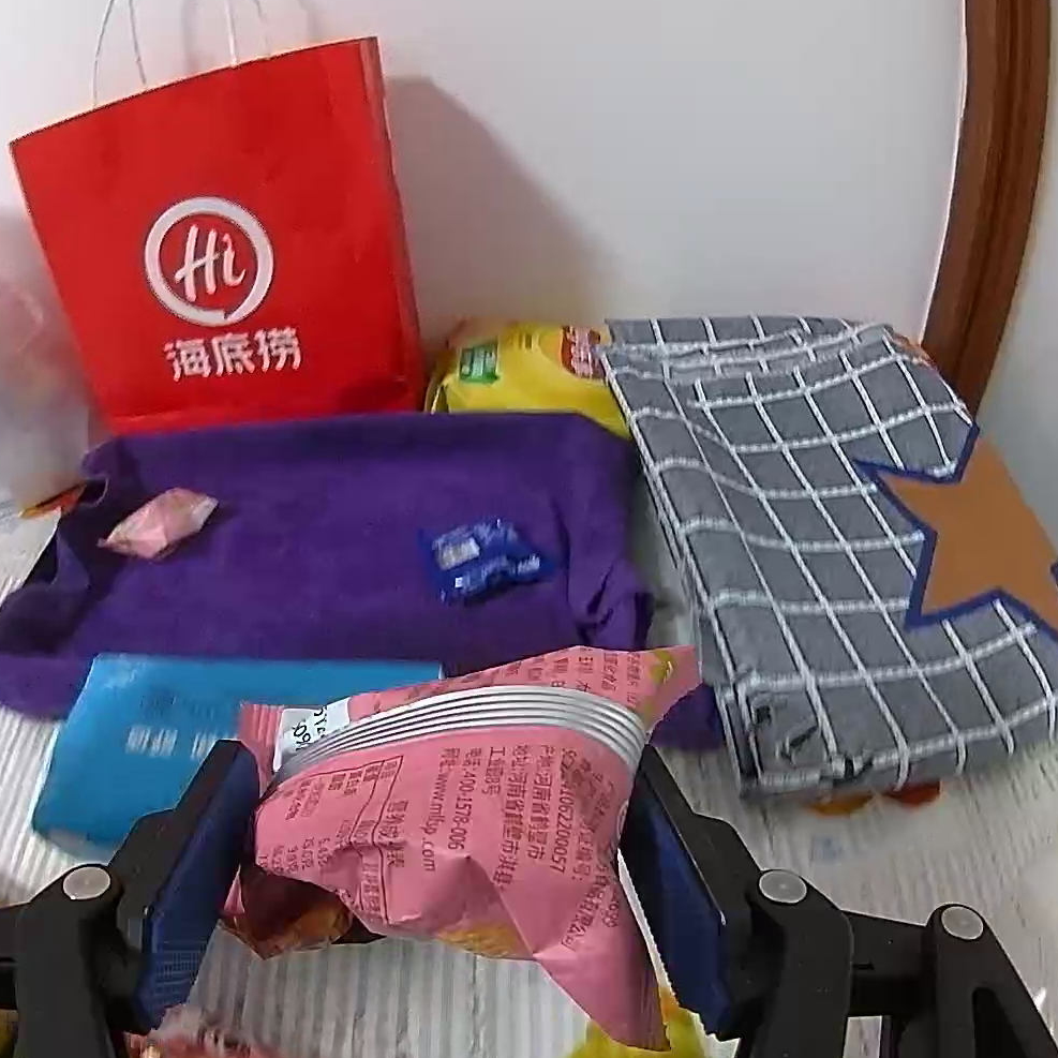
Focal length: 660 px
If the pink candy at column 160, row 523 should be pushed toward the blue wrapped candy at column 476, row 559, do the fingers go on its left or right side in the camera image? Left.
Taking error as where the robot ended minus where it should be, in image x increasing rightward: if it should be at the pink candy at column 160, row 523 but ended at the blue wrapped candy at column 476, row 559, is the error positive or negative? Positive.
